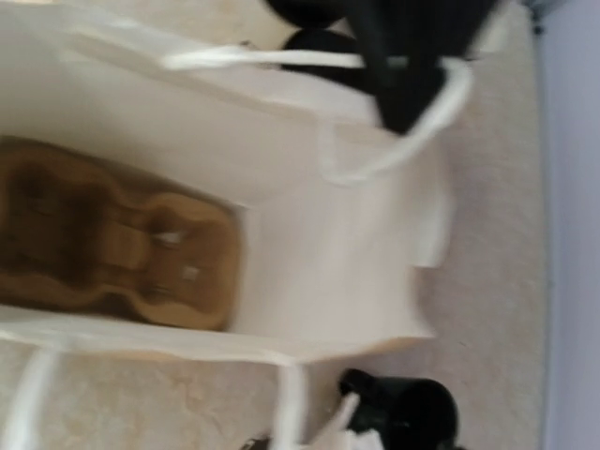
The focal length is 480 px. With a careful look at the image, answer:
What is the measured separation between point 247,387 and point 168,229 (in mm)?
165

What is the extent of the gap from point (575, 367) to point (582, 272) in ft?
0.453

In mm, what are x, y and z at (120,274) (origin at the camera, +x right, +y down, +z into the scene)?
(-133, 37, 350)

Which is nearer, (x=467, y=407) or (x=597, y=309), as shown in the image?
(x=467, y=407)

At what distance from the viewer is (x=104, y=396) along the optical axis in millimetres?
372

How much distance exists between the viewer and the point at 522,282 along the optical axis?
626 millimetres

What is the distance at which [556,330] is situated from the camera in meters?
0.647

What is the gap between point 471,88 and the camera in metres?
0.666

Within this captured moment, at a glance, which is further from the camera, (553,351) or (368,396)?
(553,351)

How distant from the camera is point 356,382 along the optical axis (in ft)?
1.352

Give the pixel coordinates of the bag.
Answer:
[319, 215]

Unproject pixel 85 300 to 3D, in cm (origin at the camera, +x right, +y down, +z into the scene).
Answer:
(-15.0, 5.4, 32.4)

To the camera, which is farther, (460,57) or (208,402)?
(208,402)

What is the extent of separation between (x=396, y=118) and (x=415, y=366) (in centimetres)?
42.1

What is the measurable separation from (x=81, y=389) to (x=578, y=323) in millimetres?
639

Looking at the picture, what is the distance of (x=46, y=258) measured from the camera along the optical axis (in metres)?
0.336

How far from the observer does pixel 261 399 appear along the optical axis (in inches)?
17.00

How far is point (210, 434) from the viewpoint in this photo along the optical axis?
40.4 cm
